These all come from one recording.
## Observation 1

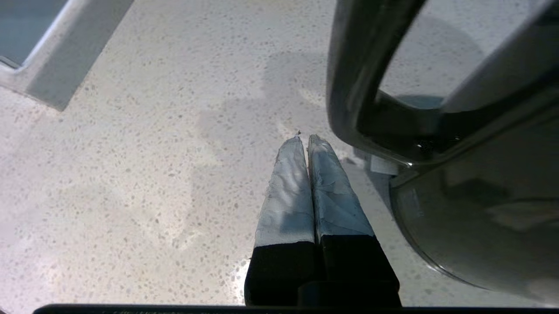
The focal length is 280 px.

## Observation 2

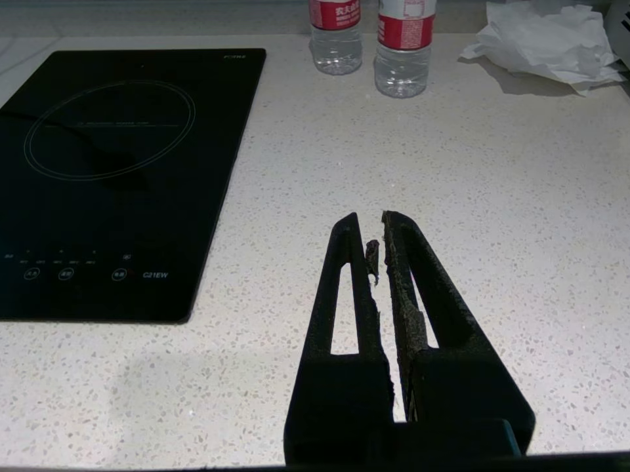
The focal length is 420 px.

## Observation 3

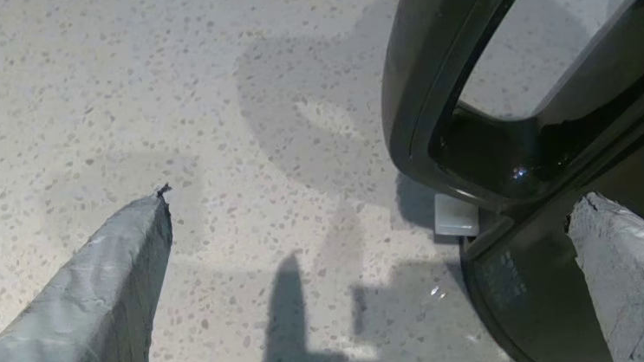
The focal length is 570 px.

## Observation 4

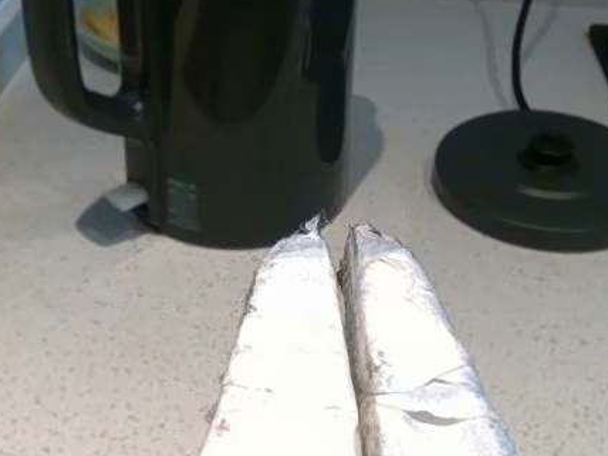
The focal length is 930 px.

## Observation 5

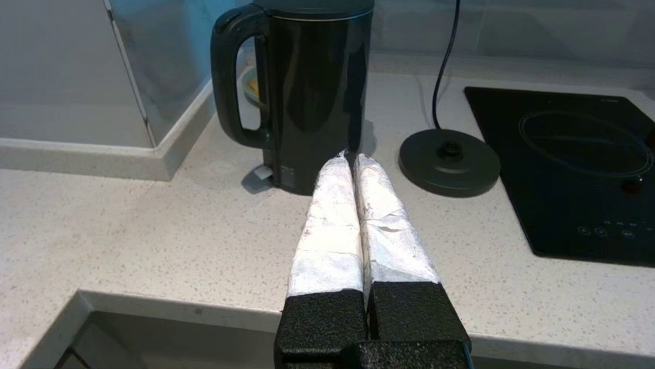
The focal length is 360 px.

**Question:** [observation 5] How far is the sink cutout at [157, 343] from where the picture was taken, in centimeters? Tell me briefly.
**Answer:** It's roughly 46.4 centimetres from the lens.

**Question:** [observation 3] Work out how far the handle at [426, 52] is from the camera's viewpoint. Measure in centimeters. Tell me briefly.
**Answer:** It's roughly 13.1 centimetres from the lens.

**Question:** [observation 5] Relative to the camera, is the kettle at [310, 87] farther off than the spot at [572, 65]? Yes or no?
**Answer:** no

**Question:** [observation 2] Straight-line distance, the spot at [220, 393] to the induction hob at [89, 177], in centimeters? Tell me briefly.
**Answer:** Just about 27.7 centimetres.

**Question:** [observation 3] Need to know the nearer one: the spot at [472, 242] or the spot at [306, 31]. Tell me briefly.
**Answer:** The spot at [472, 242], by the look of it.

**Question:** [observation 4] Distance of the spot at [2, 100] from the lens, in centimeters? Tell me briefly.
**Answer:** I'd estimate 68.6 centimetres.

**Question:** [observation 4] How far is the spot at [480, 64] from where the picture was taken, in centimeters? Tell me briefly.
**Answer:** About 75.3 centimetres from the camera.

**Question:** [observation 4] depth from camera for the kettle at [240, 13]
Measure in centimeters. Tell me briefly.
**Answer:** 47.0 centimetres or so.

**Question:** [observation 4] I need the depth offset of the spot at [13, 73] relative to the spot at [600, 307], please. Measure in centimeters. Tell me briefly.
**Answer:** That's about 21.2 centimetres.

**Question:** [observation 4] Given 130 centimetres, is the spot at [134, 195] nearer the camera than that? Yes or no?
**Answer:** yes

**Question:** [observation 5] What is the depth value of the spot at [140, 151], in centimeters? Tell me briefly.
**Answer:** The camera is 47.4 centimetres from the spot at [140, 151].

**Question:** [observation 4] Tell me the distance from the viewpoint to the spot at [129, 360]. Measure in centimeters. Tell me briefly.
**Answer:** 45.8 centimetres.

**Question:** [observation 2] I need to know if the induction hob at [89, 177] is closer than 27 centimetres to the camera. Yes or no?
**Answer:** no

